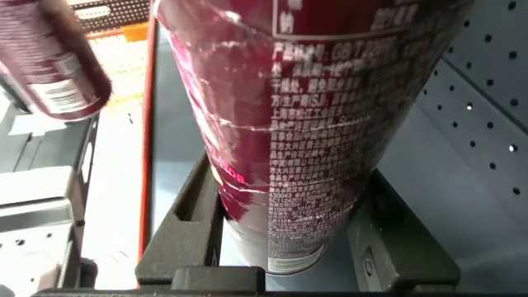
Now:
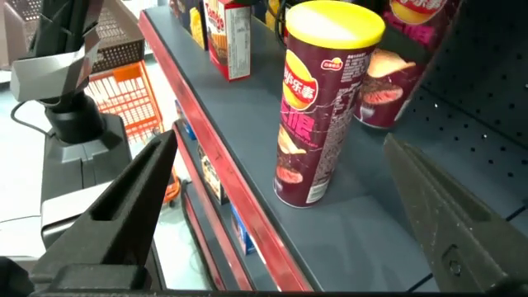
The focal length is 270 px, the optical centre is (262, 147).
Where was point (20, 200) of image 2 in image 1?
hidden
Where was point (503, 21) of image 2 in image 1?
out of view
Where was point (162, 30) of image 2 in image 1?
out of view
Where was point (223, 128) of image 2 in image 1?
[161, 137]
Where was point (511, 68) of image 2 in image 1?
out of view
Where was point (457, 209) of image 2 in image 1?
on the gripper
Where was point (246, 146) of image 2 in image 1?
[177, 175]
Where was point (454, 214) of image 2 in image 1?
on the gripper
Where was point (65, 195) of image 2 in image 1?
out of view
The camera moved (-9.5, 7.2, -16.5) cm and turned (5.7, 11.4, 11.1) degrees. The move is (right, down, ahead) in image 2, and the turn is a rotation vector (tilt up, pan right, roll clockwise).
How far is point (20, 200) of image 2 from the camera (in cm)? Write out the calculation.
Match in image 1: hidden, so can't triangulate
Estimated depth: about 140.2 cm
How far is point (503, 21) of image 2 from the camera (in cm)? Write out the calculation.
Match in image 1: out of view, so can't triangulate
Estimated depth: about 33.0 cm
